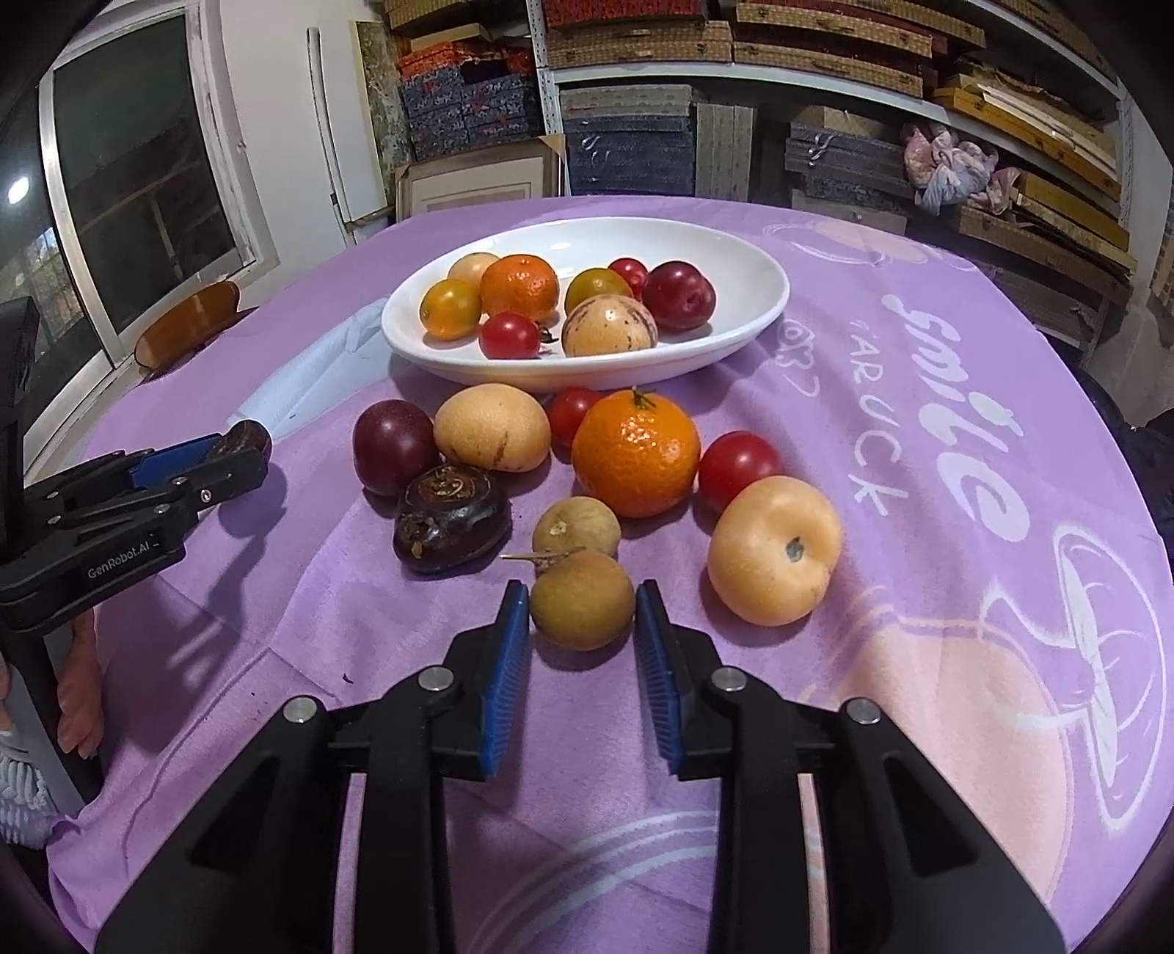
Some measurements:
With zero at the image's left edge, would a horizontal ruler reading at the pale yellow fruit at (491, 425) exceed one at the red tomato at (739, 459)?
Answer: No
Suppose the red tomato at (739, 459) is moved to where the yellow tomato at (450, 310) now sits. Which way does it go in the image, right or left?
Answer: Left
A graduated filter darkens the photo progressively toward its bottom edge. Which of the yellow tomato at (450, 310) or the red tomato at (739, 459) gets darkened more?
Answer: The red tomato
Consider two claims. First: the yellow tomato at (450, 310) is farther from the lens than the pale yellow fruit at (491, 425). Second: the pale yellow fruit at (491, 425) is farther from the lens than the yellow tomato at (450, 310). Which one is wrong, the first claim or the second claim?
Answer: The second claim
